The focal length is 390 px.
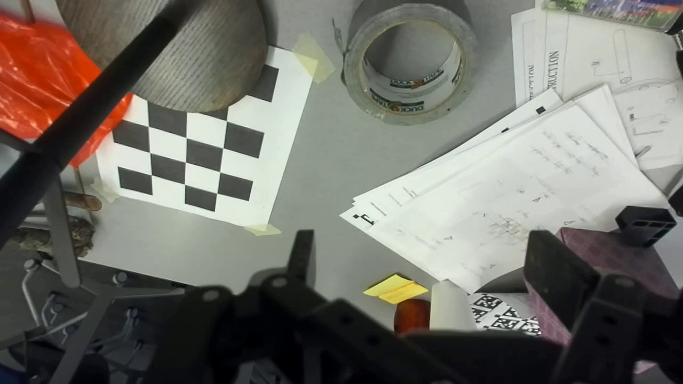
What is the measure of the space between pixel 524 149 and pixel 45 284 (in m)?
2.732

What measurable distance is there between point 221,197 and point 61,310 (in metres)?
2.582

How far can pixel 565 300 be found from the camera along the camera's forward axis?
131mm

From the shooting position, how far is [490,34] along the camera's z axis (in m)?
0.316

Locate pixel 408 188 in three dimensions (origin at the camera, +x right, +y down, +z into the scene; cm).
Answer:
(7.7, -0.5, 45.4)

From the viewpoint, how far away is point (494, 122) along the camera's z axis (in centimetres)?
37.8

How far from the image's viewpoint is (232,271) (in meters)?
0.635

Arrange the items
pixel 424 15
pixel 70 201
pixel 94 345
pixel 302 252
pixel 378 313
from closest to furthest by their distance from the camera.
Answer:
pixel 302 252 < pixel 424 15 < pixel 70 201 < pixel 378 313 < pixel 94 345

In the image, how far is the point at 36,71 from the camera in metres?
0.360

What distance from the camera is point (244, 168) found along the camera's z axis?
45.6cm

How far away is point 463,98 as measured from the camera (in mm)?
307

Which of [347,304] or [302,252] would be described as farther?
[302,252]

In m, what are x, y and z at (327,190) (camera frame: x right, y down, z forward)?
(-0.018, -0.002, 0.471)

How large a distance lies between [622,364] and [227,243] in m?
0.548

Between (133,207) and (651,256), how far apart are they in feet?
2.130

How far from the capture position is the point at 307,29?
327 mm

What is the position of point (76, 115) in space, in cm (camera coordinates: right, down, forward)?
(-15.6, -4.5, 22.9)

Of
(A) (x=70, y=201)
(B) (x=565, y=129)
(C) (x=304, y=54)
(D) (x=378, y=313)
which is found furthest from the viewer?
(D) (x=378, y=313)

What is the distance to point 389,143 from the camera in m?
0.409

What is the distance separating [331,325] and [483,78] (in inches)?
12.36

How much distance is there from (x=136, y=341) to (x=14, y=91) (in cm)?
276.4

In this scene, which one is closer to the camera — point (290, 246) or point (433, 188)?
point (433, 188)

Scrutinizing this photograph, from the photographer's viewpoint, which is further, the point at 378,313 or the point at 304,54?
the point at 378,313
